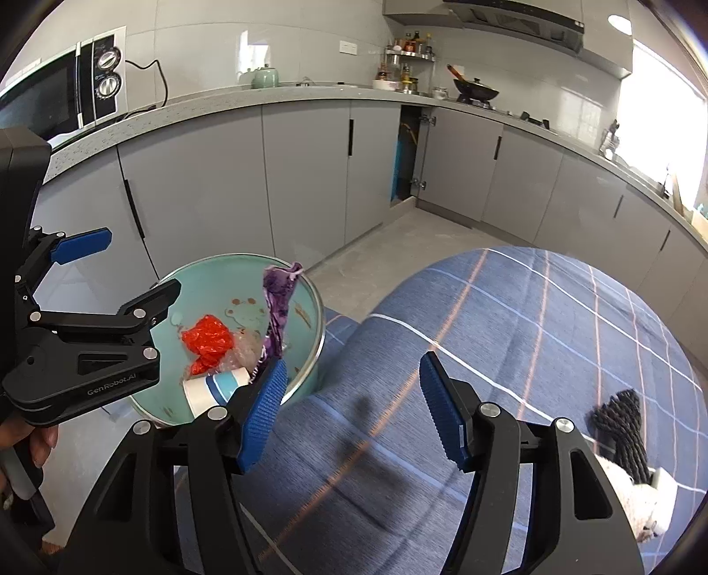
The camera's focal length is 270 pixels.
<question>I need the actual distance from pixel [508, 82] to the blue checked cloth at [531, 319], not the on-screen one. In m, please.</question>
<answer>2.041 m.</answer>
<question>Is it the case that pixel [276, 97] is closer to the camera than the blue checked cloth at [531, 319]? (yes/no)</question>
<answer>No.</answer>
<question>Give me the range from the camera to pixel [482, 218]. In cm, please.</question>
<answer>155.5 cm.</answer>
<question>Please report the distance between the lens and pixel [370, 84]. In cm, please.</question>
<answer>156.8 cm.</answer>
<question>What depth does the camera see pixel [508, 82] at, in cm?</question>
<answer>129.0 cm.</answer>
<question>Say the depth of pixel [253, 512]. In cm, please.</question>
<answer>10.4 cm.</answer>
